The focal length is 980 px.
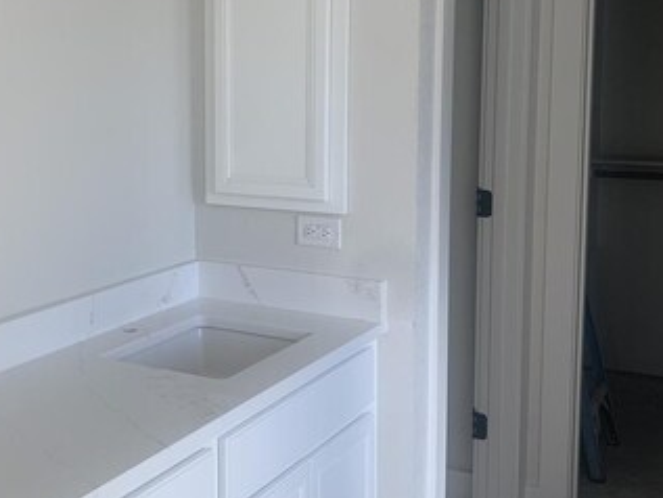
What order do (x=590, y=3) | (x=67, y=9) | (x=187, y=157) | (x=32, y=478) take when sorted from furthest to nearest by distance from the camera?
(x=590, y=3) > (x=187, y=157) > (x=67, y=9) > (x=32, y=478)

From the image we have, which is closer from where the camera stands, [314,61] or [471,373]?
[314,61]

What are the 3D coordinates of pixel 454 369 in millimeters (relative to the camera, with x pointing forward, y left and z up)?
(3493, -417, -410)

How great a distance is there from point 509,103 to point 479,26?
28cm

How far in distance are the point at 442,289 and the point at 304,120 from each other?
584 mm

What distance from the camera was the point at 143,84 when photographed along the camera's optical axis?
2477mm

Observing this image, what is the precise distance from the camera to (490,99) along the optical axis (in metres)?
3.20

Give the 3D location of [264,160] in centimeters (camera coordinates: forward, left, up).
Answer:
(256, 18, 23)

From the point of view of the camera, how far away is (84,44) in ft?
7.37

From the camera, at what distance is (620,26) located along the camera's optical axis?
16.2ft

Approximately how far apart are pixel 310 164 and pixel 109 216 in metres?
0.53

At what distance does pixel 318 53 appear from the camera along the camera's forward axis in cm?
244

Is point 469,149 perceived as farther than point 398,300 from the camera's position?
Yes

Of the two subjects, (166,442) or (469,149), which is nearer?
(166,442)

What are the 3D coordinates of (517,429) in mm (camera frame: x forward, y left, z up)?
(3385, -604, -591)

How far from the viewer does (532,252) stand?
330 centimetres

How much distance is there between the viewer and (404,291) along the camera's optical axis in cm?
250

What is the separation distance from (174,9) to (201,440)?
1271 millimetres

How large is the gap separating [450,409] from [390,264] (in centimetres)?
117

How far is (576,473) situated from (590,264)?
1921mm

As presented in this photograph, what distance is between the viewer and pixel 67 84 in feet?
7.22

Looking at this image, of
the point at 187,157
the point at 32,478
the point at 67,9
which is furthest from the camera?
the point at 187,157

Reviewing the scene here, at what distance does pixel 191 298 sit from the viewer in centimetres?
272
